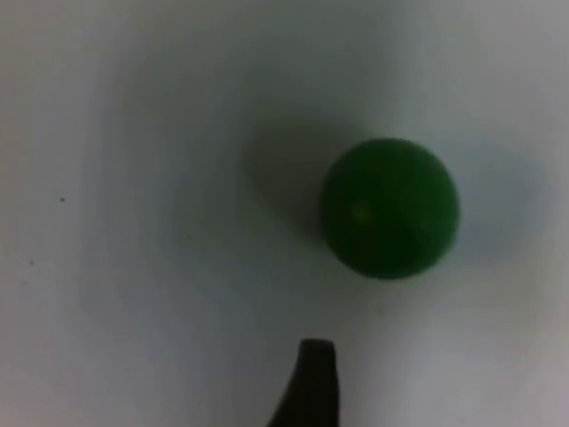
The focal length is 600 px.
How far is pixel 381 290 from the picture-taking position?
210 millimetres

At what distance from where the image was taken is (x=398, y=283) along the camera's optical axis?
21.0cm

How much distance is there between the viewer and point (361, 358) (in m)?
0.210

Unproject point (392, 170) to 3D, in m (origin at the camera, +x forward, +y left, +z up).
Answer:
(0.173, -0.031, 0.012)

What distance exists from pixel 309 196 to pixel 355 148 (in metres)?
0.032

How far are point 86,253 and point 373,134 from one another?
11.0cm

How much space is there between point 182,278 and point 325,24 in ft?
0.335

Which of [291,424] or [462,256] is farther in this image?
[462,256]

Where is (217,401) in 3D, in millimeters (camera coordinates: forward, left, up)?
(212, 23, -66)

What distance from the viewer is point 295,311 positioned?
0.212m

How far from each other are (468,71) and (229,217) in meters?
0.097

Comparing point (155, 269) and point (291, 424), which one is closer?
point (291, 424)

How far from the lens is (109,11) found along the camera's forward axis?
217 millimetres

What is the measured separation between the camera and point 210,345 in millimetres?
213

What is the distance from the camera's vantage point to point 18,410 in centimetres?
21.7

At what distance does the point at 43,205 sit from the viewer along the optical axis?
0.217 metres

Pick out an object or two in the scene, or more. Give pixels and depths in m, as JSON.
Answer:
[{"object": "ball", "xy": [389, 208], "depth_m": 0.169}]
